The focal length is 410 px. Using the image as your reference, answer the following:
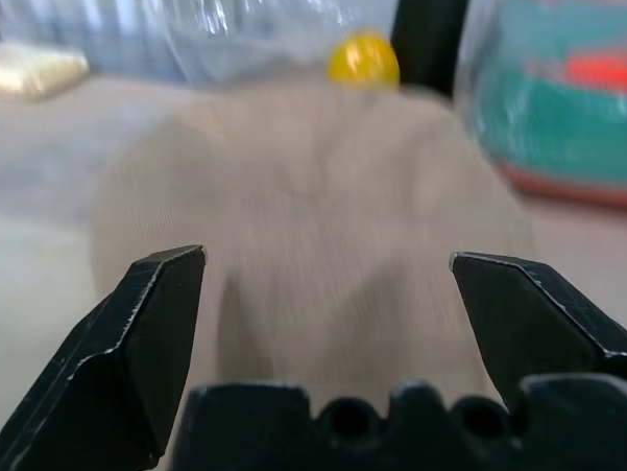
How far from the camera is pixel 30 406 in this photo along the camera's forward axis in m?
0.05

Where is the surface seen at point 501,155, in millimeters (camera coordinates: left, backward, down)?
(-98, -218, -42)

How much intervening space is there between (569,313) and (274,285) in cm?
7.5

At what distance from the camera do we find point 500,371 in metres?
0.08

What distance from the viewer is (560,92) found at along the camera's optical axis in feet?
0.70

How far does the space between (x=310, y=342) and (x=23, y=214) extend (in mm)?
181

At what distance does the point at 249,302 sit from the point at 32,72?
407mm

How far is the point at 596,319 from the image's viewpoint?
0.216 ft

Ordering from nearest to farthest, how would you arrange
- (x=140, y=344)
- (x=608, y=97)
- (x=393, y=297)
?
(x=140, y=344) < (x=393, y=297) < (x=608, y=97)

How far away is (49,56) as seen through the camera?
400 millimetres

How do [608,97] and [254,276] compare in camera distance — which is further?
[608,97]

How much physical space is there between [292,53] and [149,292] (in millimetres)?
354

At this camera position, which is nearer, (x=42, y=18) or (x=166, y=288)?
(x=166, y=288)

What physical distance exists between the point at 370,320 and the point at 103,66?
41.0 cm

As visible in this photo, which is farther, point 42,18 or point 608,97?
point 42,18

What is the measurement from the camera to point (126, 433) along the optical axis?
2.48 inches

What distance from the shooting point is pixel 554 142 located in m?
0.22

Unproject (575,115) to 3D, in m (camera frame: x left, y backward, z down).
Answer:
(-0.134, -0.213, -0.061)

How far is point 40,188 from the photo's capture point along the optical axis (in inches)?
9.05

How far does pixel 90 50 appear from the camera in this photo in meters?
0.40

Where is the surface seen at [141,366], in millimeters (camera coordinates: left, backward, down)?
(27, -63, 20)

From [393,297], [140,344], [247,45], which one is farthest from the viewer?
[247,45]

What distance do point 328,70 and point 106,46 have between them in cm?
21.7
